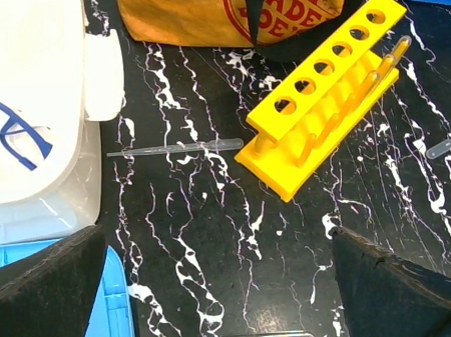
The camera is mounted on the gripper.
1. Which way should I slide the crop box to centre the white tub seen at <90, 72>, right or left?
Left.
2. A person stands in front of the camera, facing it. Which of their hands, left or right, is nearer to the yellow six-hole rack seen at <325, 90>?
Left.
